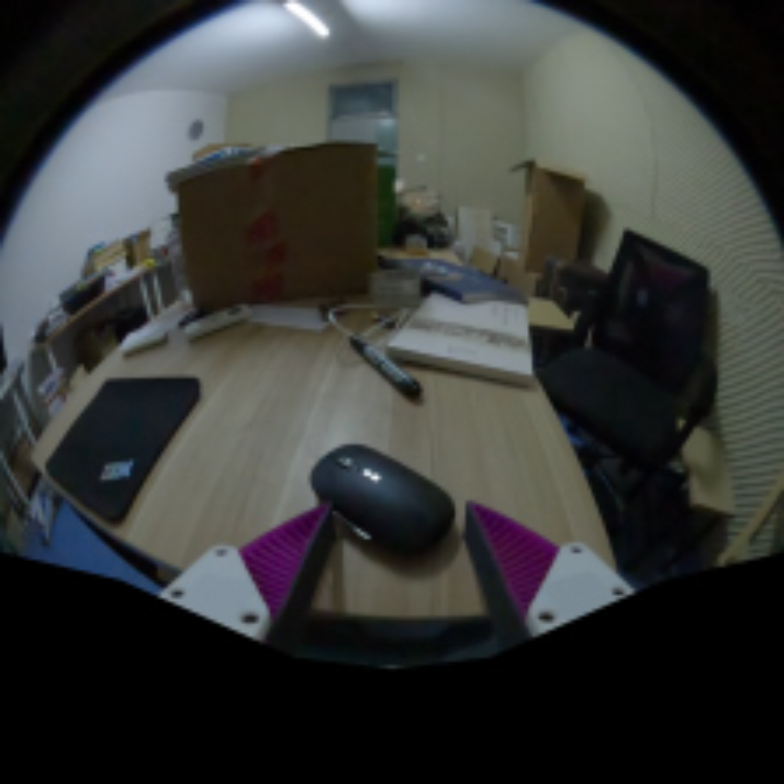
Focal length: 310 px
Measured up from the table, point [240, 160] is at 30.9 centimetres.
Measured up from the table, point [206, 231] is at 17.3 centimetres.
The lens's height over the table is 18.7 centimetres.
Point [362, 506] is 2.8 centimetres above the table.
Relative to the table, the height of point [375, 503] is 3.1 centimetres.
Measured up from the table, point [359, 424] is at 0.0 centimetres.
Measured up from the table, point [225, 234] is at 15.7 centimetres.
